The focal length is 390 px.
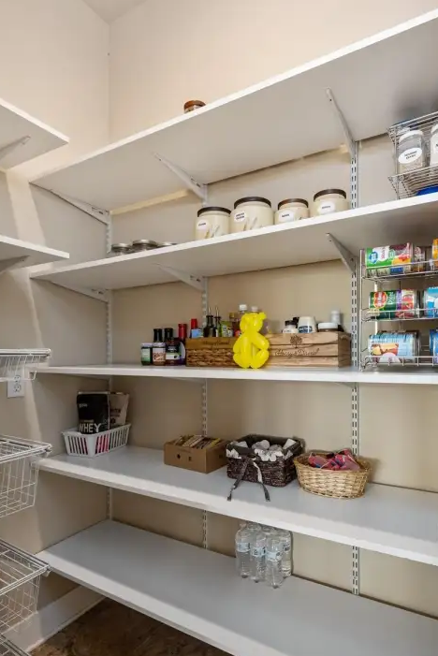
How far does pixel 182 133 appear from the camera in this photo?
143 centimetres

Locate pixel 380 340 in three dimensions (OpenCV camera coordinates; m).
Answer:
(0.46, 0.04, 1.08)

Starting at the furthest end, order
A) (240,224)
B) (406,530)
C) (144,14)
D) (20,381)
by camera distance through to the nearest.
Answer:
(144,14) > (20,381) > (240,224) > (406,530)

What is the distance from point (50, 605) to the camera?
1777mm

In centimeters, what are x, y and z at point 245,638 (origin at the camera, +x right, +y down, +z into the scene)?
(9, 97, 119)

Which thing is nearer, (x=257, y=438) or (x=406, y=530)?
(x=406, y=530)

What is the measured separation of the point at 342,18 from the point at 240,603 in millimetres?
2187

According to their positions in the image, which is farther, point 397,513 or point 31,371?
point 31,371

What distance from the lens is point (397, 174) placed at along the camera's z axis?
1045 millimetres

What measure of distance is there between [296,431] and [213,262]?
746 millimetres

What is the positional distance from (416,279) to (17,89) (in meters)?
1.81

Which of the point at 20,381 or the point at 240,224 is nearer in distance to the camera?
the point at 240,224

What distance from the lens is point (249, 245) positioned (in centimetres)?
130

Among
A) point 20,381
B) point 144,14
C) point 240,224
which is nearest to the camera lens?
point 240,224

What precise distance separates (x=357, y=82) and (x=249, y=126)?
38 cm

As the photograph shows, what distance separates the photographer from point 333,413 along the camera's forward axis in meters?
1.46

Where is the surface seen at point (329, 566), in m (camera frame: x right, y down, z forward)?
(0.43, 0.92, 1.45)

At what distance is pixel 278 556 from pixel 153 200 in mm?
1711

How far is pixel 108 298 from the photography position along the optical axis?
2.16 meters

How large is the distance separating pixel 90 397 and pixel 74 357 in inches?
8.8

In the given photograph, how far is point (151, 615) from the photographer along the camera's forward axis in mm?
1358

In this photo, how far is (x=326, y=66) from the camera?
3.51 feet

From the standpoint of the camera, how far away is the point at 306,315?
1.53 meters
